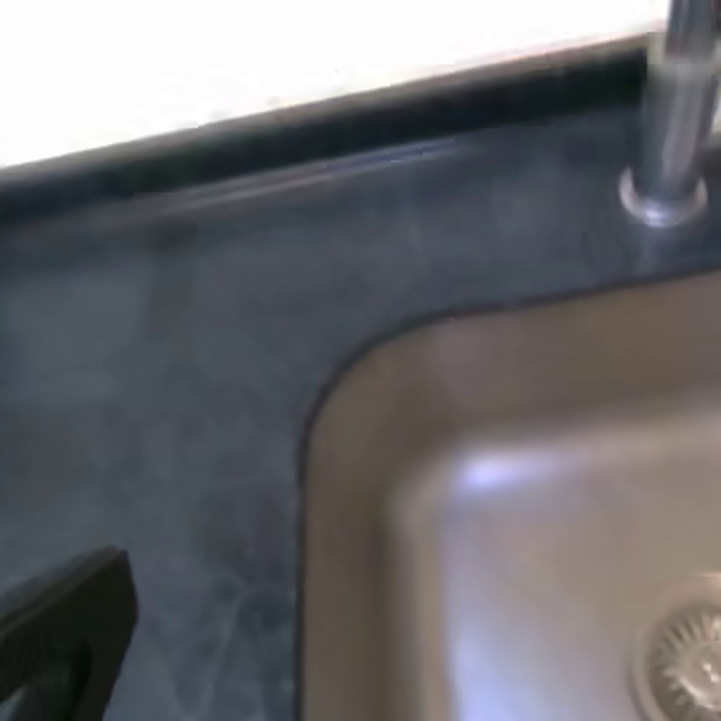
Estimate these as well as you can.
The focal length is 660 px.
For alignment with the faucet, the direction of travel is right.
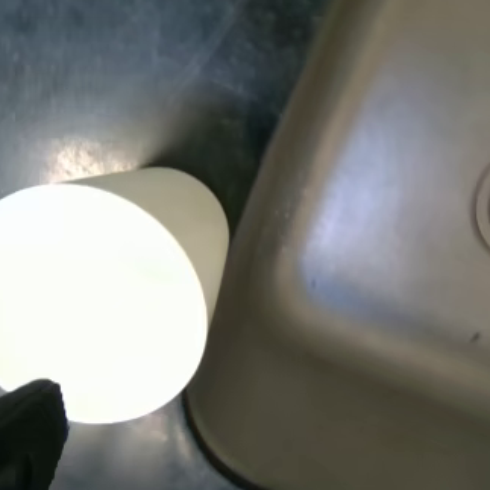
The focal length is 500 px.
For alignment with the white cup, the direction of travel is left.
